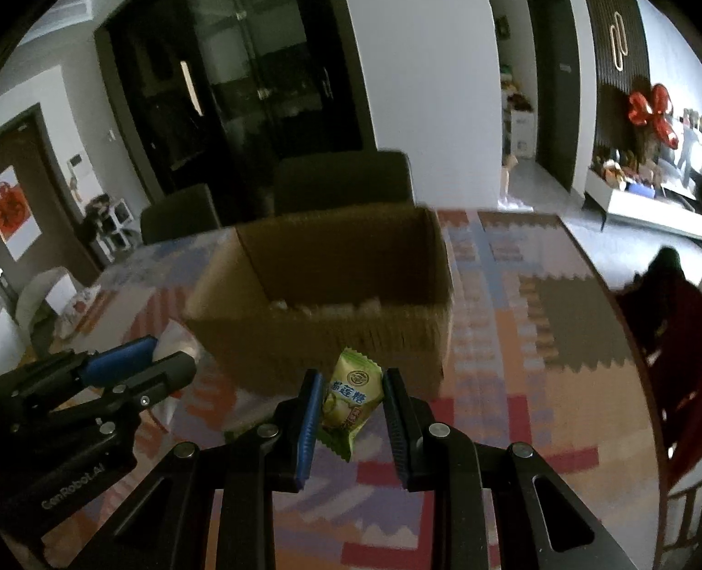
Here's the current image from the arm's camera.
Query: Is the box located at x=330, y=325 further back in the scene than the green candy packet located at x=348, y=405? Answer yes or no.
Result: yes
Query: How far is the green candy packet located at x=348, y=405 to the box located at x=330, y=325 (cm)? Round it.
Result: 9 centimetres
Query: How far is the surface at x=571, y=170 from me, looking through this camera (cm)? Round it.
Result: 188 centimetres
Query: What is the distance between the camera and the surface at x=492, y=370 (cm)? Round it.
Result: 28 centimetres
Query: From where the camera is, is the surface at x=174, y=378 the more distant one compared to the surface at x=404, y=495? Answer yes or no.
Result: no
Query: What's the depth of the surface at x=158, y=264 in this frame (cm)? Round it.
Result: 66 centimetres
